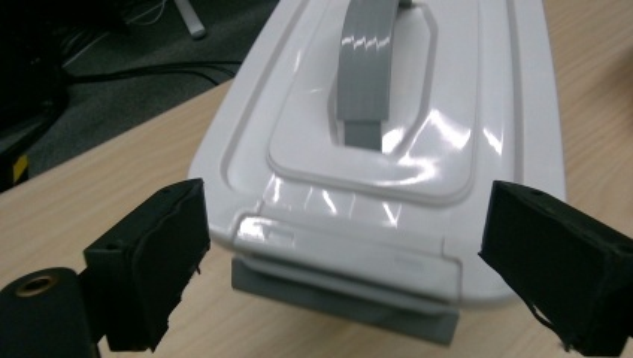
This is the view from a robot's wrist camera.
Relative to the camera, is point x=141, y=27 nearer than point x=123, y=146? no
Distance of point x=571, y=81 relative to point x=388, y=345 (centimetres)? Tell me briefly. approx 32.5 cm
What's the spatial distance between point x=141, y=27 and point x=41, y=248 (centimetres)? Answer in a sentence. That's roughly 169.4 cm.
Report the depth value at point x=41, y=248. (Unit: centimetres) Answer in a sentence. I'd say 30.4 cm.
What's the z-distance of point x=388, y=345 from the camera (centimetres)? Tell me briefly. Maybe 23.0 cm.
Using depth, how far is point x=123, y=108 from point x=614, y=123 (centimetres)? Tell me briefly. Straight line: 152.1 cm.
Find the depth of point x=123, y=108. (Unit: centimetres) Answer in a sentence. Point x=123, y=108 sits about 134.0 cm away.
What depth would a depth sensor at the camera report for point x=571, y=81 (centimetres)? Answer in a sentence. I'd say 33.5 cm.
